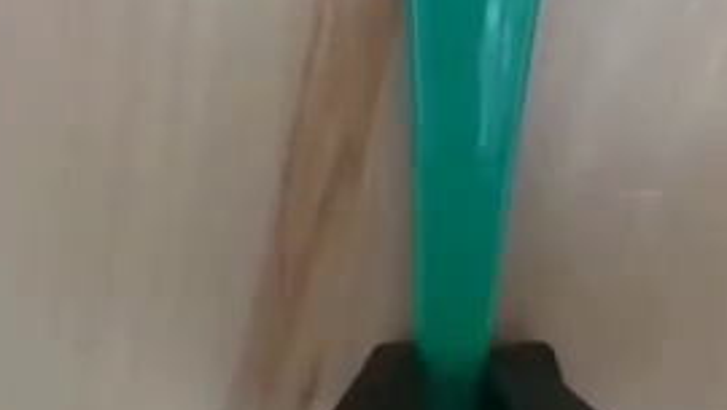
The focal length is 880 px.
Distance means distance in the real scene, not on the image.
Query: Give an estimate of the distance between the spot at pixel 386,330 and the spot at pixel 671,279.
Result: 2.7 cm
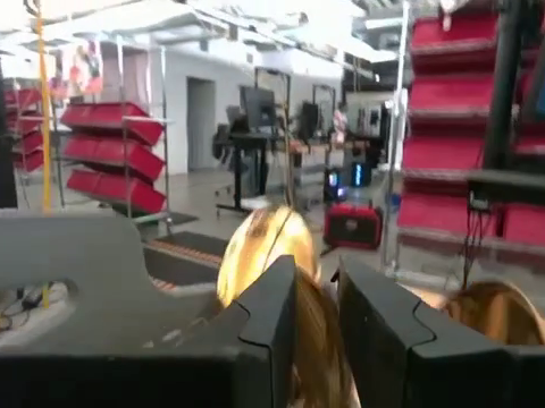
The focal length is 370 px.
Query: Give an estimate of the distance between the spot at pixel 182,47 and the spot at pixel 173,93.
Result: 63.3 cm
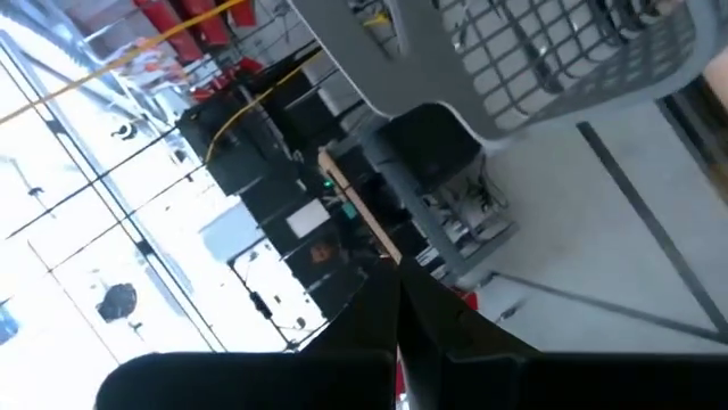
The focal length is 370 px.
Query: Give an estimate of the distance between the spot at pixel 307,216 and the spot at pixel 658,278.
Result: 191.1 cm
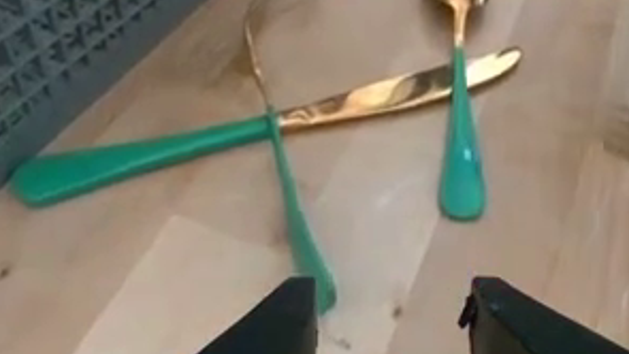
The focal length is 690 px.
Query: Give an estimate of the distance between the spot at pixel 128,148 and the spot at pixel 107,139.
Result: 1.4 cm
